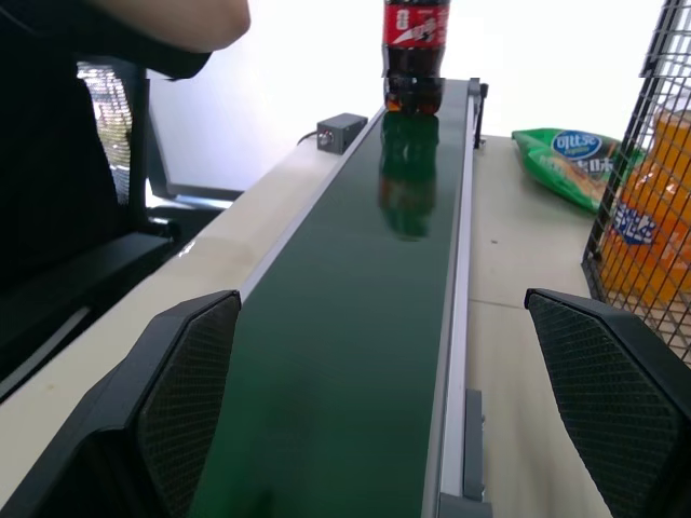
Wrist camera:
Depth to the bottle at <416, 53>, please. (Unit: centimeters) Somewhere near 36.6 cm.
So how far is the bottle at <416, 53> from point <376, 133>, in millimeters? About 77 mm.
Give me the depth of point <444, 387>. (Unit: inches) Approximately 5.5 in.
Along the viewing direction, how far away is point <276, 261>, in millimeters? Somewhere near 200 mm.
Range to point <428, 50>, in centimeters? Roughly 36.5 cm from the viewpoint.
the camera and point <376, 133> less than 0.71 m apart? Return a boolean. true
